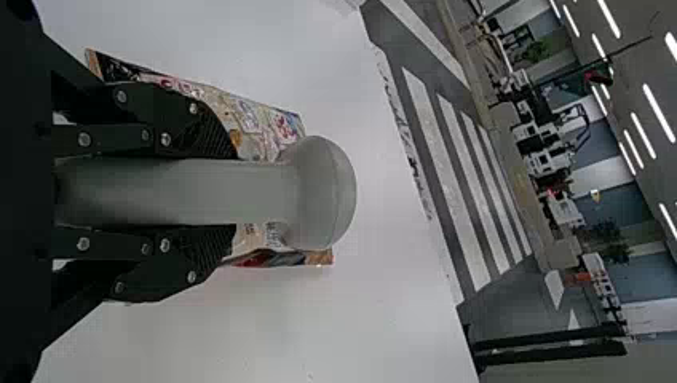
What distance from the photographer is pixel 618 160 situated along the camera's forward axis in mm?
12141

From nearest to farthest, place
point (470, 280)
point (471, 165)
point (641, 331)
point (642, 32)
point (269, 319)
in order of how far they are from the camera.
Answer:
point (269, 319)
point (470, 280)
point (471, 165)
point (642, 32)
point (641, 331)

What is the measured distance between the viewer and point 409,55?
12.659 ft

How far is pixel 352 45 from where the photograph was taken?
65.9cm

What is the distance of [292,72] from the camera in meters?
0.471

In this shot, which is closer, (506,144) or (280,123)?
(280,123)

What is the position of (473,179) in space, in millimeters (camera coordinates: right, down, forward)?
(1576, -128, 4219)

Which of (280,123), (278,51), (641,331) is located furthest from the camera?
(641,331)

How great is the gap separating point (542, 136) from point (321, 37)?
9383 millimetres

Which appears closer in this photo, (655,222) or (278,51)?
(278,51)

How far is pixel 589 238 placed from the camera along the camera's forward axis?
12526 millimetres

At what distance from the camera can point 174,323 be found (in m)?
0.236

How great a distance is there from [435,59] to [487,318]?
3.499 m

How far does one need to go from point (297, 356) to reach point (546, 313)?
571.3 centimetres

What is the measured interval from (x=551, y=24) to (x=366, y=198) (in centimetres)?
1493.1

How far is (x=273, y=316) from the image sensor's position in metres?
0.303

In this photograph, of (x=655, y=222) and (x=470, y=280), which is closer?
(x=470, y=280)

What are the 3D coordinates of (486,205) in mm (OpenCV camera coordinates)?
(1750, 186, 4261)

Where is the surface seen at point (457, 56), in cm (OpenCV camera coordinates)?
(213.6, -251.5, 650.4)

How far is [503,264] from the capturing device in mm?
3995

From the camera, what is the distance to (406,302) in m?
0.490

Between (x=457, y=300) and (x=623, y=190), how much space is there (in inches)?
516.27

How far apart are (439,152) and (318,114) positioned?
3.173 m
